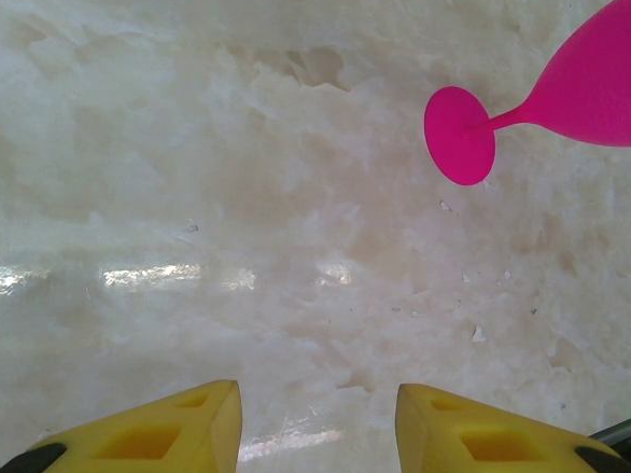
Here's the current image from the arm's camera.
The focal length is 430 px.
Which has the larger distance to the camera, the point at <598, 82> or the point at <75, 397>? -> The point at <598, 82>.
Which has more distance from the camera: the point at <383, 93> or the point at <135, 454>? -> The point at <383, 93>.
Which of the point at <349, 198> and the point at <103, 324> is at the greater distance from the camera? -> The point at <349, 198>.
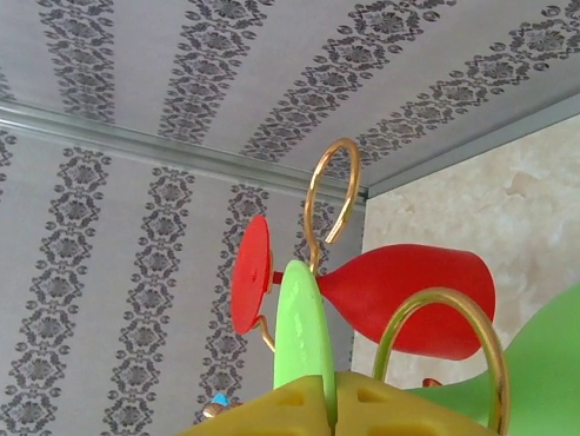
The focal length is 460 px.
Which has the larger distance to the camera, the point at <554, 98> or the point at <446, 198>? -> The point at <446, 198>.
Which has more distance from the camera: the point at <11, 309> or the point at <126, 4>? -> The point at <11, 309>.
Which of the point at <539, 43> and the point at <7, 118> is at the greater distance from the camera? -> The point at <7, 118>.
